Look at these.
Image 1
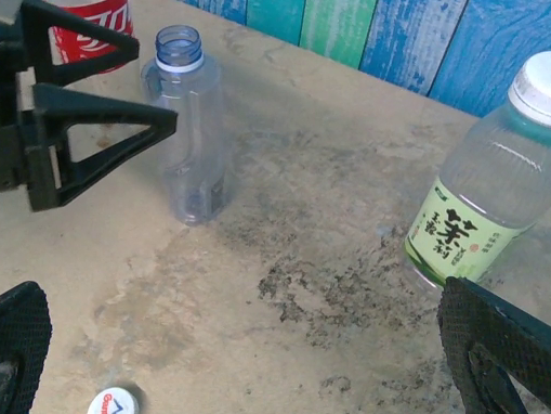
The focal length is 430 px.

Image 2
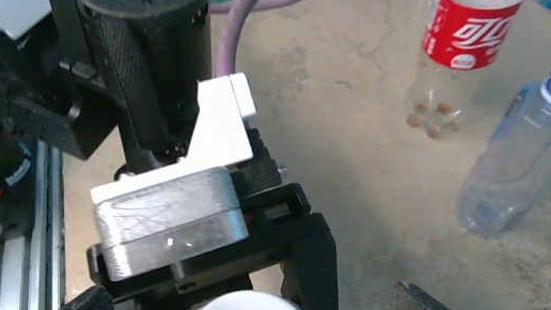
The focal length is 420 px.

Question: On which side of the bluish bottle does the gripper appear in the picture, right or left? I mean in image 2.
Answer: left

